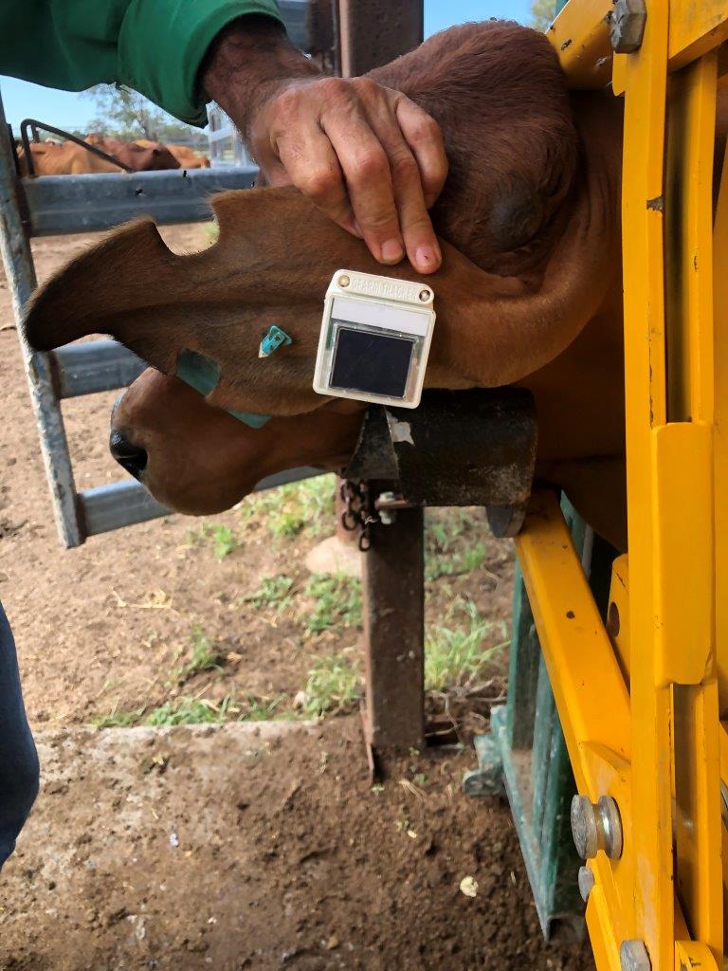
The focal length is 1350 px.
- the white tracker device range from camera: 82.2 cm
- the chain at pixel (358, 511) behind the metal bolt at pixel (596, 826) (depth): 45.7 cm
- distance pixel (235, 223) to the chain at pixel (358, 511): 54.9 cm
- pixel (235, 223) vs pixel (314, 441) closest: pixel (235, 223)
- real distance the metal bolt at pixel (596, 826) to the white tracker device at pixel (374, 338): 34.9 cm
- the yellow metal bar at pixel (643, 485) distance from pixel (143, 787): 110.4 cm
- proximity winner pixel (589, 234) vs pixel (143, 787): pixel (589, 234)
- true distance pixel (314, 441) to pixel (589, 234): 24.3 cm
